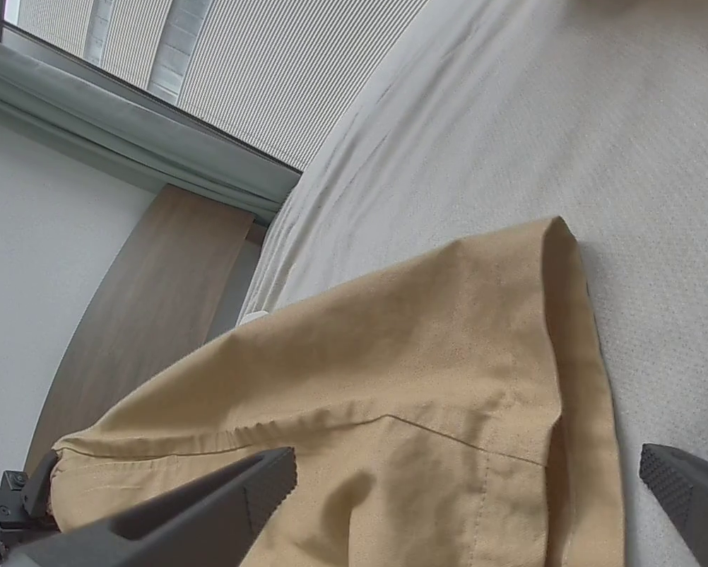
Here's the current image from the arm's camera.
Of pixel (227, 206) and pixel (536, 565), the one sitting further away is pixel (227, 206).
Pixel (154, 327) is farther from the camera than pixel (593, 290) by 103.8 centimetres.
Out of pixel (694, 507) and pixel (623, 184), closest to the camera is pixel (694, 507).
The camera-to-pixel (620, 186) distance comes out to 10.8 centimetres.
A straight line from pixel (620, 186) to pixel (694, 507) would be 11.0 centimetres long.
